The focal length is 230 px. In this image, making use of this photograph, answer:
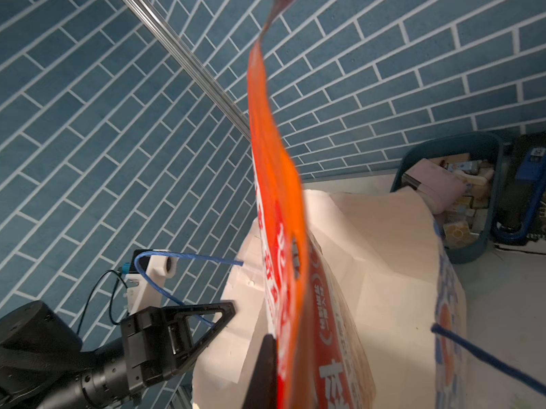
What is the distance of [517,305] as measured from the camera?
0.317 metres

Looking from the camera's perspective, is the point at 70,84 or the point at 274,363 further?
the point at 70,84

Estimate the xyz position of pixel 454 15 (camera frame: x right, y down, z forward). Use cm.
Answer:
(26.6, -25.9, 34.8)

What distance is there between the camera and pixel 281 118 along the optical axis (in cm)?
68.8

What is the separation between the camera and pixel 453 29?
359mm

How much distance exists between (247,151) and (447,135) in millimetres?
551

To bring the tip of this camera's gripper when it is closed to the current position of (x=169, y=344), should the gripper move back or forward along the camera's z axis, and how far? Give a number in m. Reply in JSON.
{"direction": "forward", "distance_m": 0.139}

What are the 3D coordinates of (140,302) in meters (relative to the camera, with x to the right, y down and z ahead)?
(-0.151, 0.105, 0.258)

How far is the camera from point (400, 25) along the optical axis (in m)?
0.387

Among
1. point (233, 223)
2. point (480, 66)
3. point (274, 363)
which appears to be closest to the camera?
point (274, 363)

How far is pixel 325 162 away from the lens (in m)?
0.746

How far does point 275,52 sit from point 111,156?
0.450 meters

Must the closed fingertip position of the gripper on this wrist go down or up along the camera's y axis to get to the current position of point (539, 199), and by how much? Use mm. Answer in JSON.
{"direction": "up", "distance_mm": 61}

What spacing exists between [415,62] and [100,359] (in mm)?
603

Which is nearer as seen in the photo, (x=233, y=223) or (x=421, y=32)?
(x=421, y=32)

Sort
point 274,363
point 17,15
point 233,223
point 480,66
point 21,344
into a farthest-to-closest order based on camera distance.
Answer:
point 233,223, point 17,15, point 480,66, point 21,344, point 274,363

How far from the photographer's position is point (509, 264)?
0.349m

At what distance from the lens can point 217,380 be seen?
0.244m

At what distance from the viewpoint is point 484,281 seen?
1.166ft

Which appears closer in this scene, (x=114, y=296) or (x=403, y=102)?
(x=403, y=102)

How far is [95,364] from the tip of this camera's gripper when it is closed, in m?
0.239

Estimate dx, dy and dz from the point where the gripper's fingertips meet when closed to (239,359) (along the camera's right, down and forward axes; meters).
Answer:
(-0.038, 0.107, 0.157)

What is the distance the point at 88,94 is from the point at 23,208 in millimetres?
263

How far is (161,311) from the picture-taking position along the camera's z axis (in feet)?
0.795

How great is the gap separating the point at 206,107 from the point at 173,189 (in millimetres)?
257

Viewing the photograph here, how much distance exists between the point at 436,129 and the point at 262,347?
1.880ft

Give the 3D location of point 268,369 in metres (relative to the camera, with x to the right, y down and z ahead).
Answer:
(-0.001, 0.048, 0.070)
